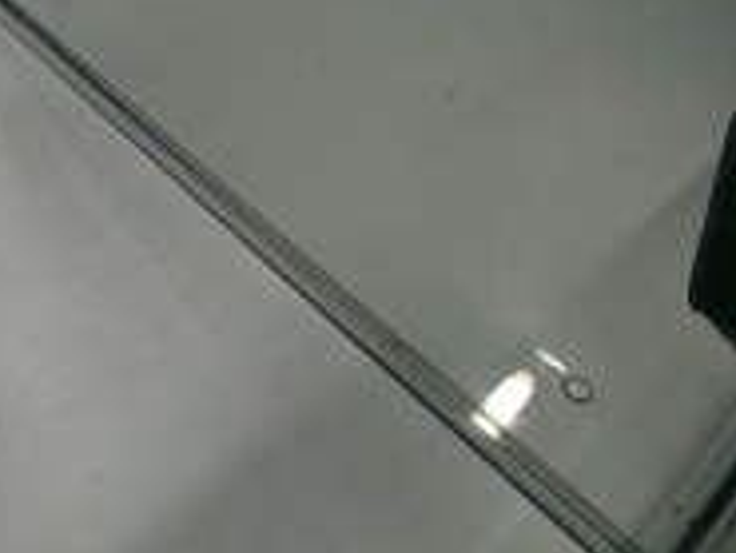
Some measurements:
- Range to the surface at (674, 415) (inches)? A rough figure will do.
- 5 inches.
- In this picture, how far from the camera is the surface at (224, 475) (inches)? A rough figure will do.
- 4 inches from the camera.
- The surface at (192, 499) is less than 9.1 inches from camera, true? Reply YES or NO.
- YES.
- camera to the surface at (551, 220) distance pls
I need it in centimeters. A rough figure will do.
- Roughly 15 centimeters.
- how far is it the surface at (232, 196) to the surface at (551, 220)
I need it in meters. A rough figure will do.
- I get 0.06 meters.
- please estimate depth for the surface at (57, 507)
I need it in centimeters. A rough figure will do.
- 10 centimeters.
